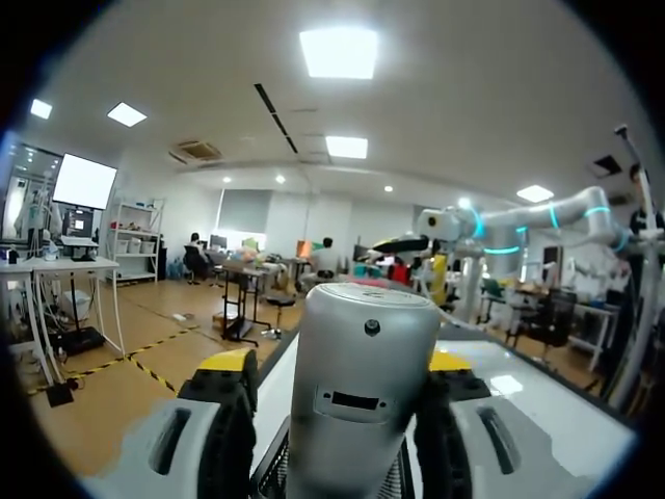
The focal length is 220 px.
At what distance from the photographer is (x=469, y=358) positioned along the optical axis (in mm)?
433

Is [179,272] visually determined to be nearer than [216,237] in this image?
Yes

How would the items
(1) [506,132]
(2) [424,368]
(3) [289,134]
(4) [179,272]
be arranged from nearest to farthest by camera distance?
(2) [424,368], (1) [506,132], (3) [289,134], (4) [179,272]

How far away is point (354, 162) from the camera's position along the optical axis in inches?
142.90

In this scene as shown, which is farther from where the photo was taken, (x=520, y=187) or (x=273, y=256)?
(x=273, y=256)

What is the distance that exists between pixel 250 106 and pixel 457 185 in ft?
12.51

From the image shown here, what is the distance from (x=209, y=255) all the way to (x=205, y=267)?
0.41 metres

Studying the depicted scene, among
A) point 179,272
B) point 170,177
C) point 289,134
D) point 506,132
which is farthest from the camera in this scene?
point 179,272

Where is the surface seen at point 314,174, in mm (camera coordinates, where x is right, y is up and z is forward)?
(-459, 1638, 4101)

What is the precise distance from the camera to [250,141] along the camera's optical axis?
3022 millimetres

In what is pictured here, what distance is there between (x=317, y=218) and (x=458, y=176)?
10.409ft

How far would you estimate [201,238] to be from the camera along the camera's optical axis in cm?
477.4

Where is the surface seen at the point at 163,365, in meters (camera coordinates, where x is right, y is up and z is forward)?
(-1.341, -0.832, 1.144)

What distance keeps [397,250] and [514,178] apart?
12.715 feet

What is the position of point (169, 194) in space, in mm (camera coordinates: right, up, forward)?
(-3752, 1400, 3729)

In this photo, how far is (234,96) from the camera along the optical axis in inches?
71.39

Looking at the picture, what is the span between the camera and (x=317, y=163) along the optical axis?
374.8cm

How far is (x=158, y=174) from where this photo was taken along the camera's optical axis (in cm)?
330.6

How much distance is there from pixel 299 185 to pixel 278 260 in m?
1.75

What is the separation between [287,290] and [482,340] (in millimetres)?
3642

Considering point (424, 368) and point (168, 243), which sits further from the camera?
point (168, 243)

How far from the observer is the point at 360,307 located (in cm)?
6.7

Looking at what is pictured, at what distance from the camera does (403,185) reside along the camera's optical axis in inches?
161.59
